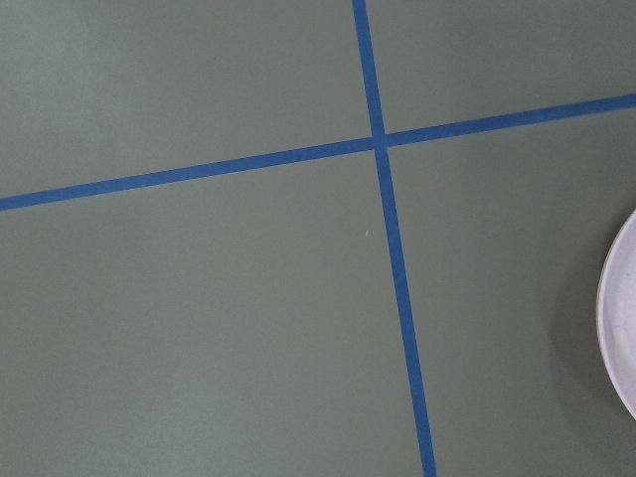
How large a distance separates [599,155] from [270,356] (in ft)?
0.944

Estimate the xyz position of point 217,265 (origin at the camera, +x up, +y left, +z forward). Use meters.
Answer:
(-0.019, 0.079, 0.360)

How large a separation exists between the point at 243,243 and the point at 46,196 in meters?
0.164

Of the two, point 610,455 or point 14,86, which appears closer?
point 610,455

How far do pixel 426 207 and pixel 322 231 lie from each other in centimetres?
8.1

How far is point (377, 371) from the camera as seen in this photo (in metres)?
0.352

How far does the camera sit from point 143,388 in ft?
1.199

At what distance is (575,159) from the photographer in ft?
1.115

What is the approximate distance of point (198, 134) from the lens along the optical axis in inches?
14.16

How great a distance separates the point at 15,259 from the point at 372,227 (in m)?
0.287

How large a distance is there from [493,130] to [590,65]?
8.5cm

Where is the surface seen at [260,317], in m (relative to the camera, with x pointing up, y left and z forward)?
(-0.059, 0.045, 0.358)

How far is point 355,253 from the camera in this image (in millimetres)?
353

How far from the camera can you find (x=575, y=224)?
341 millimetres

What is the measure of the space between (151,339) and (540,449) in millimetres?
308

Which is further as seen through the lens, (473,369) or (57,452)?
(57,452)

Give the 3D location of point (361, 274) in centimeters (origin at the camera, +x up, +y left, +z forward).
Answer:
(-2.6, -3.3, 35.2)

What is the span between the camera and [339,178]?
0.352m

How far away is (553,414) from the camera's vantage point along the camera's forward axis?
0.344 meters

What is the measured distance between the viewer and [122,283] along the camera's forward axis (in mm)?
366

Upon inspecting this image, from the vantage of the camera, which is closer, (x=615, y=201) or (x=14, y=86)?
(x=615, y=201)
